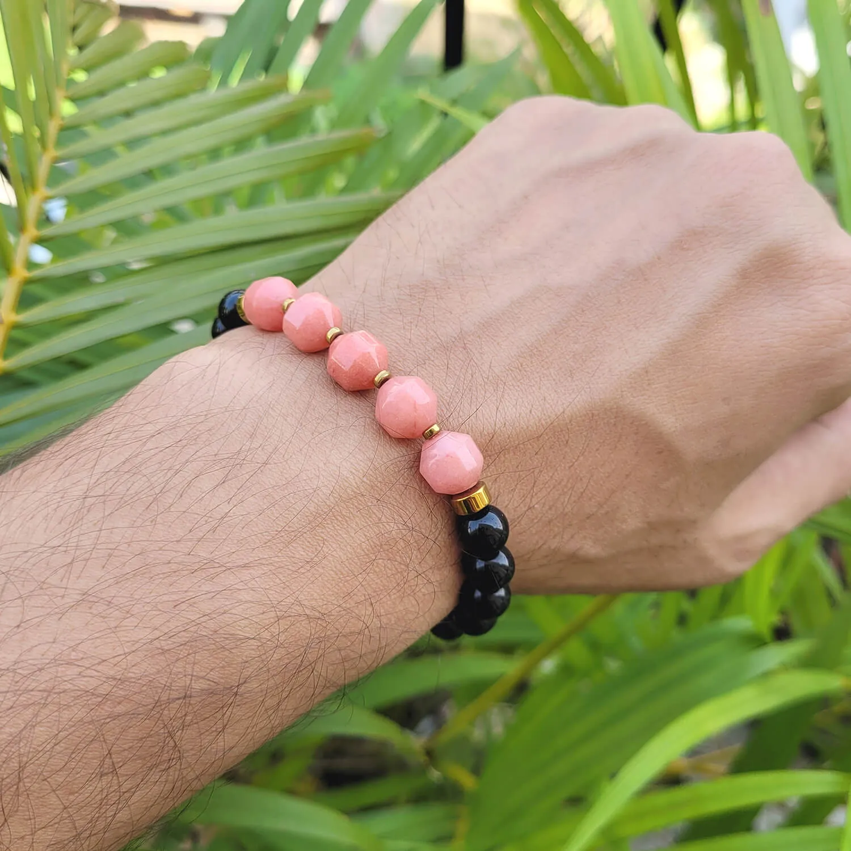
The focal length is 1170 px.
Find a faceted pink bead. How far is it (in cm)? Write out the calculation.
Pixel: (451, 462)
Opposite edges: (420, 456), (481, 468)
Apparent span = √((481 - 420)² + (468 - 456)²) = 62 px
Physical span ≈ 1.0 cm
Distance = focal length · physical span / apparent span = 1170 · 1.0 / 62 = 18.9 cm
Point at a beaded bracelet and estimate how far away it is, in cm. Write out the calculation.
Pixel: (403, 422)
Opposite edges: (276, 277), (510, 598)
Apparent span = √((510 - 276)² + (598 - 277)²) = 397 px
Physical span ≈ 6.6 cm
Distance = focal length · physical span / apparent span = 1170 · 6.6 / 397 = 19.5 cm
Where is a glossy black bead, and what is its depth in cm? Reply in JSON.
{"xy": [483, 532], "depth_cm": 19.1}
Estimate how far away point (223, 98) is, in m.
0.23
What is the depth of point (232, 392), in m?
0.20
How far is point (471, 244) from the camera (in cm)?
21.6
